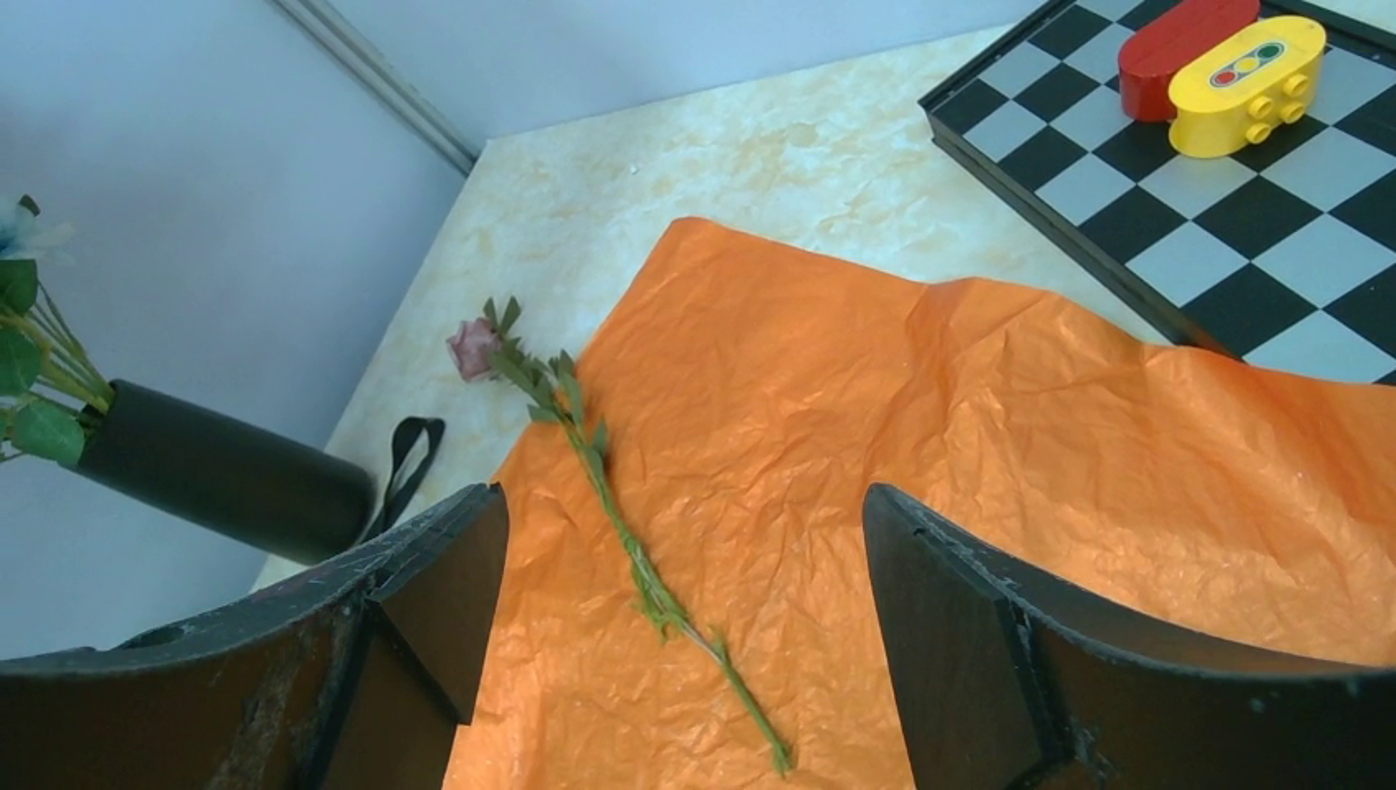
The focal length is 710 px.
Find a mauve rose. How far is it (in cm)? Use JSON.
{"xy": [478, 341], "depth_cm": 62.5}
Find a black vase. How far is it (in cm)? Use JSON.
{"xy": [219, 473], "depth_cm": 54.9}
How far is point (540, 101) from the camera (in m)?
0.784
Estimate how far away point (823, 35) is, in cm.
58.5
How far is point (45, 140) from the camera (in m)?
0.592
